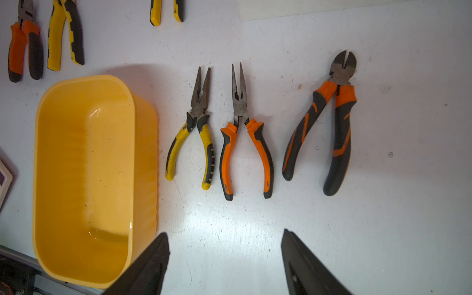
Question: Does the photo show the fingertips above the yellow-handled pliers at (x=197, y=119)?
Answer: no

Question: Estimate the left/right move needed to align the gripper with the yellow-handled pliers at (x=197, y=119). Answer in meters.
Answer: left 0.049 m

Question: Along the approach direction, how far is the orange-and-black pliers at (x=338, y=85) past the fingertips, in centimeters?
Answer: 14.6 cm

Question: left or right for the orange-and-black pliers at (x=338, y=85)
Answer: right

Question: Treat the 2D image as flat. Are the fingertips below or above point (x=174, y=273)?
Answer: above

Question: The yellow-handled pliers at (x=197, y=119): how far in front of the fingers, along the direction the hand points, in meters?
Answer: 0.167 m

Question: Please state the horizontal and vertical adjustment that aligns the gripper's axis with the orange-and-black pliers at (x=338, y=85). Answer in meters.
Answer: right 0.128 m / up 0.061 m

